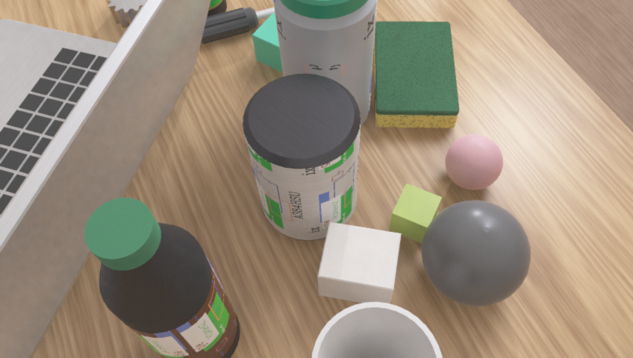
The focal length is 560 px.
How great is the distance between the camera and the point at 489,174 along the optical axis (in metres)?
0.409

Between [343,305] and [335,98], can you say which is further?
[343,305]

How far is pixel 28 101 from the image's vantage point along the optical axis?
487mm

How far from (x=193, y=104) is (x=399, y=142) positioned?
184mm

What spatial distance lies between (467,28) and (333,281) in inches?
11.68

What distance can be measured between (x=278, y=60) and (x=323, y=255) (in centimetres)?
20.4

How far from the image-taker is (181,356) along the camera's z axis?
33.1 centimetres

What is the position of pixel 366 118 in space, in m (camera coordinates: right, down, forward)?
(0.042, -0.051, 0.471)

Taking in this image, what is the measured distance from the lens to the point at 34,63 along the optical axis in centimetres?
51.1

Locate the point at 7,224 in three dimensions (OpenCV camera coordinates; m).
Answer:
(-0.127, 0.019, 0.229)

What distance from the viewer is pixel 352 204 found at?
0.412m

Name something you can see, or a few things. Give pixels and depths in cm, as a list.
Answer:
- bottle (160, 283): 26.3 cm
- can (304, 153): 33.1 cm
- cube (414, 212): 40.0 cm
- sponge (414, 75): 47.1 cm

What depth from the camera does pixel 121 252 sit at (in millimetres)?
238

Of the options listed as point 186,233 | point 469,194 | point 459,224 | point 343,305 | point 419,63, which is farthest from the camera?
point 419,63

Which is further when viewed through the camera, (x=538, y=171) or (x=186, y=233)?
(x=538, y=171)

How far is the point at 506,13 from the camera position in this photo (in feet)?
1.767

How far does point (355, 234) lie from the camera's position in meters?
0.382
